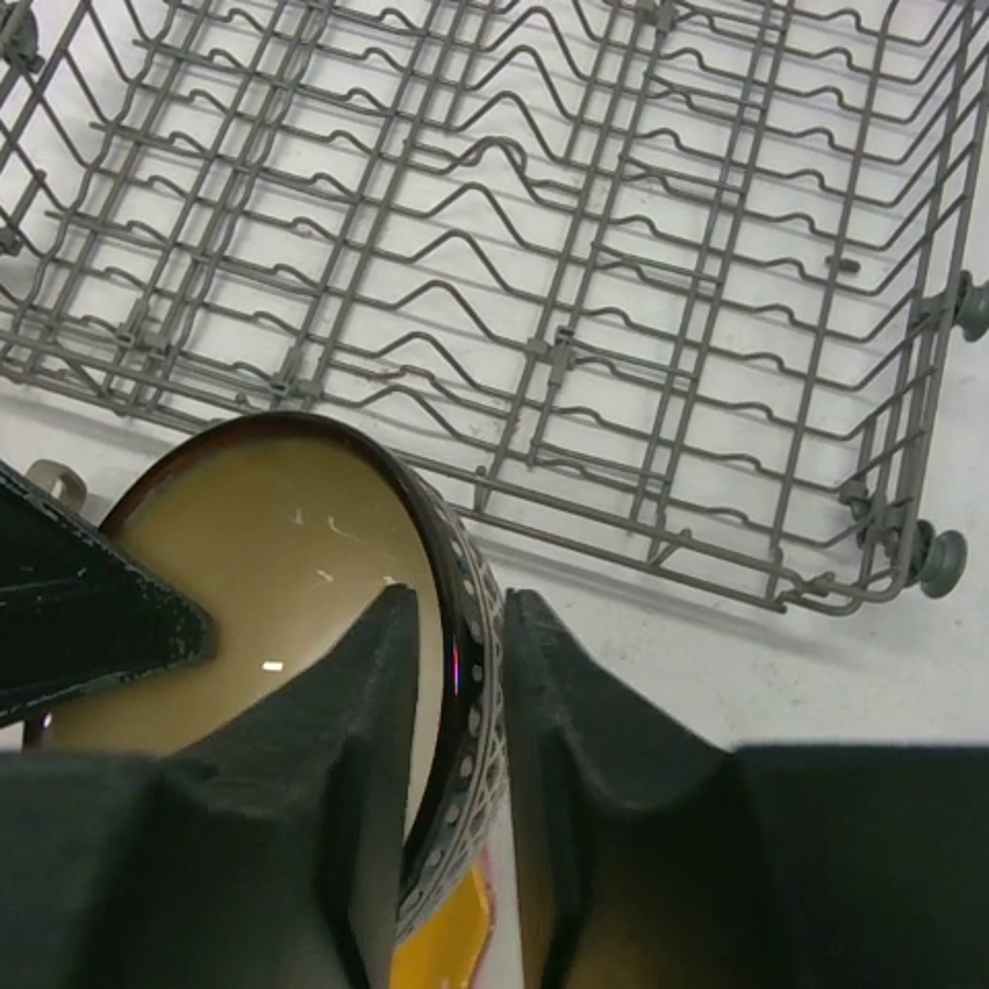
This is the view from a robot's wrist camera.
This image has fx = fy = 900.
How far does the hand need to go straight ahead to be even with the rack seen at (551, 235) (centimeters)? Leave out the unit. 33.7
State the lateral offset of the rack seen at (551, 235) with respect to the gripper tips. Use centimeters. right 4.5
